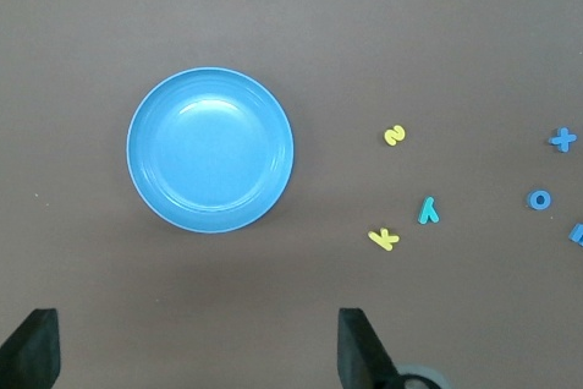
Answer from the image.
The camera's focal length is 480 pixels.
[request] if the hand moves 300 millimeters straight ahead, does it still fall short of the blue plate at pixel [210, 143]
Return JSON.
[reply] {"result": true}
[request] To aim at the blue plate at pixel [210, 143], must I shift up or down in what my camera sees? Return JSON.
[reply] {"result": "up"}
